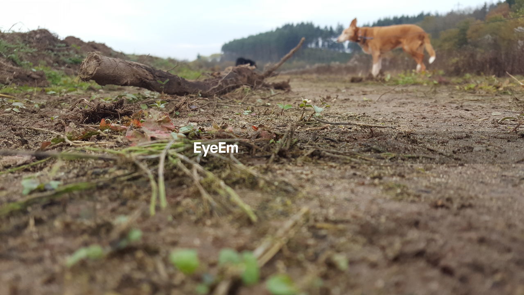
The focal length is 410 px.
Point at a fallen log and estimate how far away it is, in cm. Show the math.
Position in the image: (168, 80)
Opposite edges: (79, 74), (286, 60)
Span in pixels = √((286 - 79)² + (74 - 60)²) = 207 px
Real span ≈ 60.2 cm
Distance = focal length × real span / span in pixels = 410 × 60.2 / 207 = 119.2 cm
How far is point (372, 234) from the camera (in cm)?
39.7
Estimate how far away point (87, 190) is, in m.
0.465
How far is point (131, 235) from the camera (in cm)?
37.5
